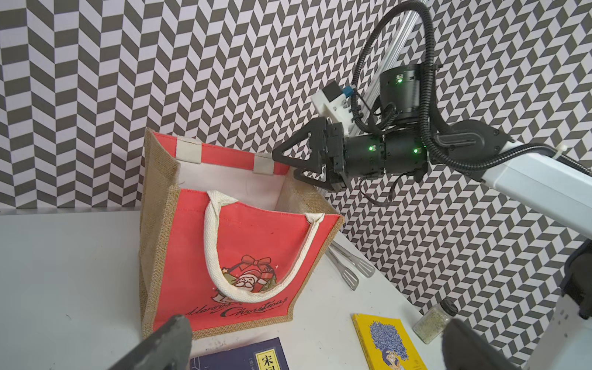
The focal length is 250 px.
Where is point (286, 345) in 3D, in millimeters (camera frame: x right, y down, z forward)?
(-18, 280, 439)

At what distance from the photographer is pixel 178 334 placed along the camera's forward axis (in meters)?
0.08

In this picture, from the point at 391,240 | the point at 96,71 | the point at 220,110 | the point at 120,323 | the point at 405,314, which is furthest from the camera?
the point at 391,240

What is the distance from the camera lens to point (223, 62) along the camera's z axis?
53.2 cm

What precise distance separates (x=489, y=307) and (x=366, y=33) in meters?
0.79

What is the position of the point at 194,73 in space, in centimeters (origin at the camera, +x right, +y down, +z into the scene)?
(-20.3, -20.5, 50.8)

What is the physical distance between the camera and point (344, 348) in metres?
0.49

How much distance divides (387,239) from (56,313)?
0.81 metres

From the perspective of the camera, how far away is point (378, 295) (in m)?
0.70

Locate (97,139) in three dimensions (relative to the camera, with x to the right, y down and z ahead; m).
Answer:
(-0.366, -0.077, 0.455)

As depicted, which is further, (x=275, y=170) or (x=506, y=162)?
(x=275, y=170)

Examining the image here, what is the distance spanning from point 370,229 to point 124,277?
715mm

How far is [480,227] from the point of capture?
669 mm

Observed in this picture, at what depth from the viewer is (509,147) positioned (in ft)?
0.99

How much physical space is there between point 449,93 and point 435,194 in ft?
0.90

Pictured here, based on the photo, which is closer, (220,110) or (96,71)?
(96,71)

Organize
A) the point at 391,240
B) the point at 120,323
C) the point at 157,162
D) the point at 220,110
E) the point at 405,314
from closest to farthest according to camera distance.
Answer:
1. the point at 157,162
2. the point at 120,323
3. the point at 220,110
4. the point at 405,314
5. the point at 391,240

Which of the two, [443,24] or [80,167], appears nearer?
[80,167]

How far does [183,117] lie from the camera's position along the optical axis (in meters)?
0.53

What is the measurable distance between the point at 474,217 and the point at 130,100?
84.8 centimetres

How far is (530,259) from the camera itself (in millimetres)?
602

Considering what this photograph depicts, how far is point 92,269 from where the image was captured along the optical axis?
1.315 feet

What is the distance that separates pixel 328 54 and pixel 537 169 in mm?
546
